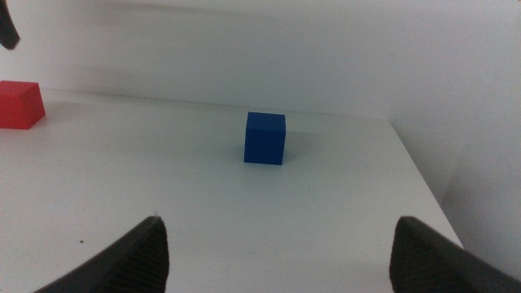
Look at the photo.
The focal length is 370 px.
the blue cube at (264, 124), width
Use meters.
I'd estimate 0.049 meters.
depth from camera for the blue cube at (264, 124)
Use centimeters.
The camera is 47.1 centimeters from the blue cube at (264, 124).
